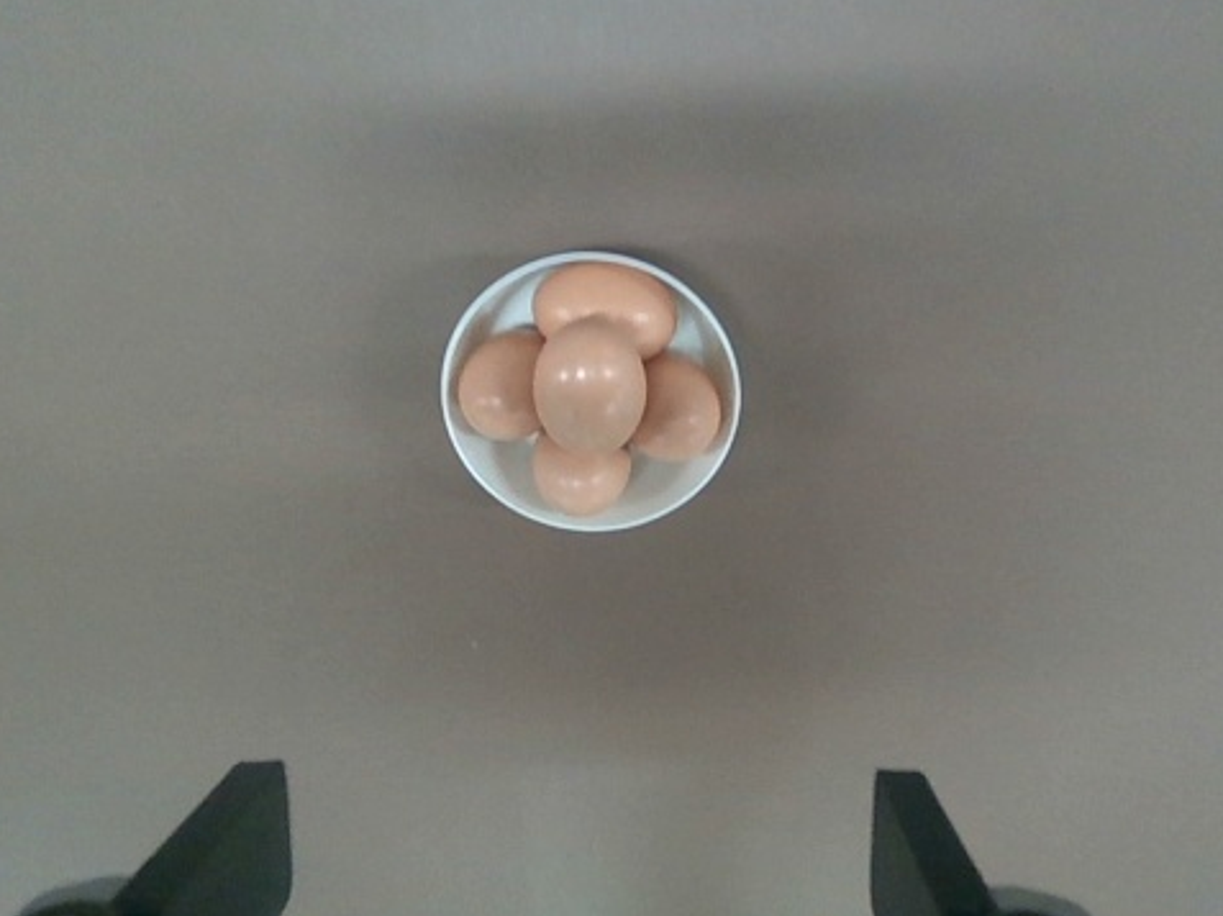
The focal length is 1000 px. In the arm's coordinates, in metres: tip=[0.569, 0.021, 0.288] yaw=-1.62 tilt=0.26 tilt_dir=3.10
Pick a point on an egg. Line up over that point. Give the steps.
Egg: at (611, 291)
Going straight down, the gripper lands at: (617, 371)
Offset right in the picture ≈ -0.001 m
Offset up in the picture ≈ 0.025 m
Picture right, in the arm's axes = (cos(yaw), sin(yaw)) = (cos(-1.62), sin(-1.62)) = (-0.049, -0.999)
Picture up, in the arm's axes = (-sin(yaw), cos(yaw)) = (0.999, -0.049)
Move = offset right × picture right + offset up × picture up = -0.001 × (-0.049, -0.999) + 0.025 × (0.999, -0.049) = (0.025, 0.000) m
New position = tip + move = (0.569, 0.021) + (0.025, 0.000) = (0.594, 0.021) m
Length of the move = √(0.025² + 0.000²) = 0.025 m
Lined up already (within 0.02 m)? 0.025 ≥ 0.02, so no
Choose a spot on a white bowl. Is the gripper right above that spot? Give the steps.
White bowl: at (503, 465)
Going straight down, the gripper lands at: (617, 371)
Offset right in the picture ≈ -0.050 m
Offset up in the picture ≈ -0.051 m
Picture right, in the arm's axes = (cos(yaw), sin(yaw)) = (cos(-1.62), sin(-1.62)) = (-0.049, -0.999)
Picture up, in the arm's axes = (-sin(yaw), cos(yaw)) = (0.999, -0.049)
Move = offset right × picture right + offset up × picture up = -0.050 × (-0.049, -0.999) + (-0.051) × (0.999, -0.049) = (-0.048, 0.052) m
New position = tip + move = (0.569, 0.021) + (-0.048, 0.052) = (0.521, 0.073) m
Length of the move = √((-0.048)² + 0.052²) = 0.071 m
Lined up (within 0.02 m)? 0.071 ≥ 0.02, so no
